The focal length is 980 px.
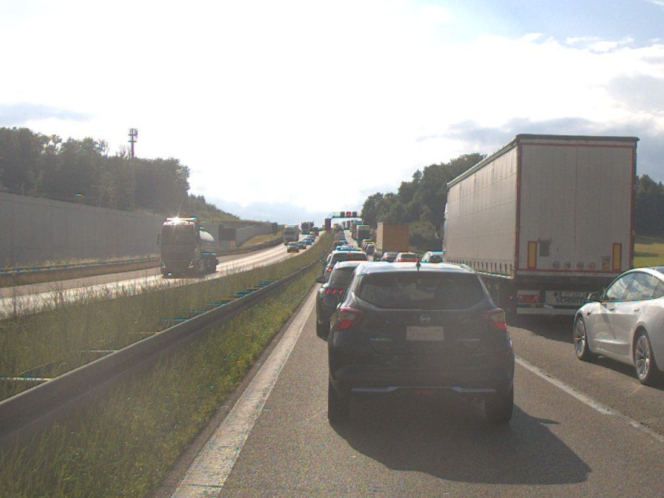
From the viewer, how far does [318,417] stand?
9.30m

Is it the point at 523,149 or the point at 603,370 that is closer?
the point at 603,370

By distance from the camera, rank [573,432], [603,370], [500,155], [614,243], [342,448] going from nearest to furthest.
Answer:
[342,448], [573,432], [603,370], [614,243], [500,155]

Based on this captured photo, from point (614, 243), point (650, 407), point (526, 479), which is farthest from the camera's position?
point (614, 243)

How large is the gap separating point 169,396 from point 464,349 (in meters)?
2.61

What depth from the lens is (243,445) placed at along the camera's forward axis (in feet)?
26.0

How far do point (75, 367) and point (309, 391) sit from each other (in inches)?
177

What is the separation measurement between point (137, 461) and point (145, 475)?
20cm

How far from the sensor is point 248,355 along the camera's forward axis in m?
13.9

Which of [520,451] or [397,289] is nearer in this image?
[520,451]

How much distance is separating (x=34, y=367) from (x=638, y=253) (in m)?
15.9

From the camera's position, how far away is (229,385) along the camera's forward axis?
1118 centimetres

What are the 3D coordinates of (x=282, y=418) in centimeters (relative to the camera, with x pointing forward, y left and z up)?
(921, 46, -152)

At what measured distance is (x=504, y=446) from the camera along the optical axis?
8.05 m

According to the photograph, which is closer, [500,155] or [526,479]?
[526,479]

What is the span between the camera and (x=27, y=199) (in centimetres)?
7802

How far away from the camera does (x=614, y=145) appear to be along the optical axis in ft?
67.8

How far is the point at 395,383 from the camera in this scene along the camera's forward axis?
8598 millimetres

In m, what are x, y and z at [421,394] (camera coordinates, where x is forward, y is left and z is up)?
(8.52, -0.79, -1.21)

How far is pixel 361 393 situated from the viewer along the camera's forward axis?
8.75m

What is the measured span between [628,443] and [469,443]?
1326 mm

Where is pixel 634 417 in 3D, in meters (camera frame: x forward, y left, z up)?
(9.43, -2.95, -1.56)

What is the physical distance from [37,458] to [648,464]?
4418 mm
